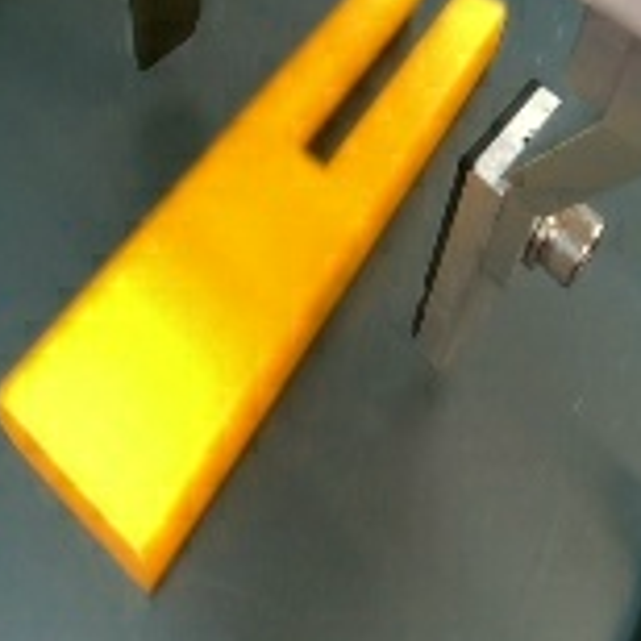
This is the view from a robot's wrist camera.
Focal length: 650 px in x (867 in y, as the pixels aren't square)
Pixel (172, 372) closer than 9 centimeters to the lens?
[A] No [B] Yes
A
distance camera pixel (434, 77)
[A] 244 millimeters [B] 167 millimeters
B
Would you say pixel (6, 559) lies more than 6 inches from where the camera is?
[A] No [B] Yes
A
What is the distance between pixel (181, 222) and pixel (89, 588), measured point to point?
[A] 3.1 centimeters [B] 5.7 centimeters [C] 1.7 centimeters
B
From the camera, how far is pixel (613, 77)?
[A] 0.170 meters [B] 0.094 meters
B
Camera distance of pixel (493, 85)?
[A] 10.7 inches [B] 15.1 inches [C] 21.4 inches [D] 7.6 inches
D
